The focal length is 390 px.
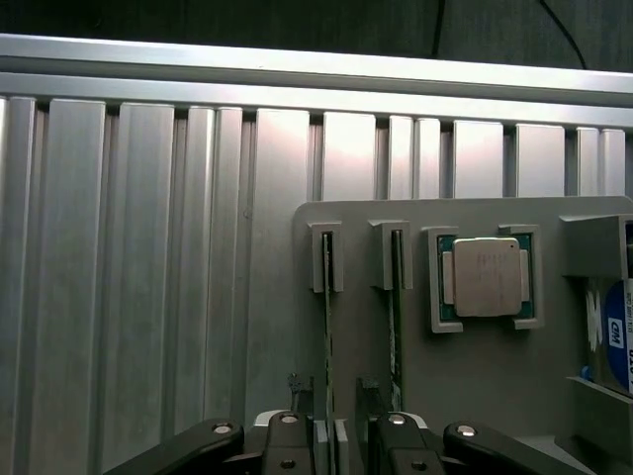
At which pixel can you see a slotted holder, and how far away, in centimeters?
(476, 395), 22.3 centimeters

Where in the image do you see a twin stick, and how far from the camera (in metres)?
(396, 328), 0.203 metres

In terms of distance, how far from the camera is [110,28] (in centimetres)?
105.4

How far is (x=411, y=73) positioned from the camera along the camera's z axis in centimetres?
23.7

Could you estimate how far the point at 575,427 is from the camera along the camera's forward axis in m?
0.226

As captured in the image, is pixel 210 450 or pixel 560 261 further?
pixel 560 261

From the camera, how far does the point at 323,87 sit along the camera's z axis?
23.6cm

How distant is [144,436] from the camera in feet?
0.719

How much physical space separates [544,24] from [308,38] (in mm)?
715

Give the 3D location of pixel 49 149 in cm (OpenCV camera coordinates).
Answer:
(-15.3, -5.3, 22.2)

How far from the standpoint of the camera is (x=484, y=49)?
113.4 cm

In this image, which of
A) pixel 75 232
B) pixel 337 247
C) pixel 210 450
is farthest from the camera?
pixel 75 232

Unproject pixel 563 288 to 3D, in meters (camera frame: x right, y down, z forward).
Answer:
(0.147, 0.028, 0.230)

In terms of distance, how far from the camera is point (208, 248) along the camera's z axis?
22.6 centimetres

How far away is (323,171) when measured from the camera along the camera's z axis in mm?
231

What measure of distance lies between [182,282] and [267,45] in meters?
1.032

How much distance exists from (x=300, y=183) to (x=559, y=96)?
0.571 ft

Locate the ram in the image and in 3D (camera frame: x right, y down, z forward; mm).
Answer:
(327, 346), at (6, 55, 204)

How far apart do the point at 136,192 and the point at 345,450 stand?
7.20 inches

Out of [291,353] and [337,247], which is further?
[291,353]
